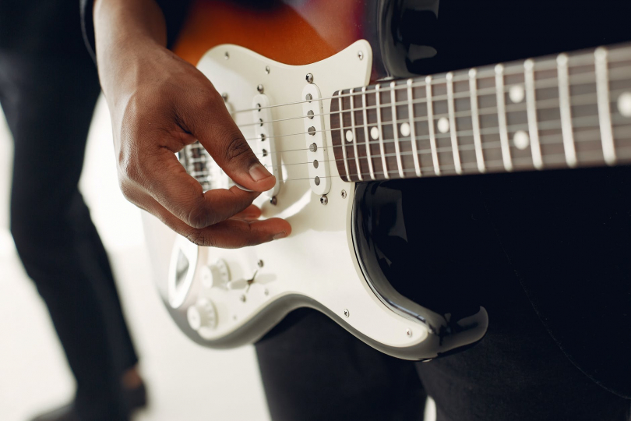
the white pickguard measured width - 19 cm.
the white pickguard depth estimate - 43 cm.
